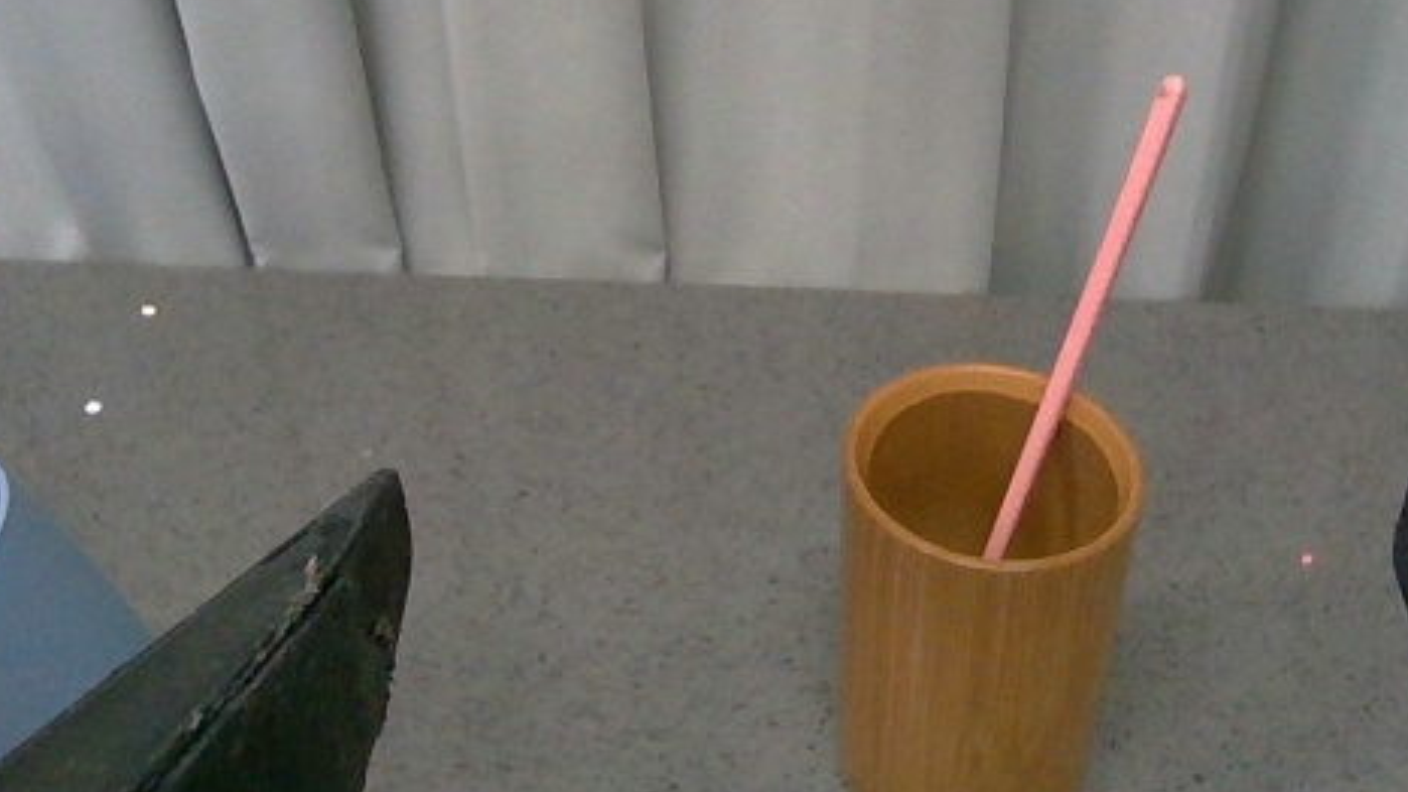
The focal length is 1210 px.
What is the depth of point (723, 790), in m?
0.38
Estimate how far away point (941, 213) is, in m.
0.61
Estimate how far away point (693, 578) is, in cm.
45.9
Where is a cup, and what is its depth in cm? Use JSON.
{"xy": [971, 657], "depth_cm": 31.3}
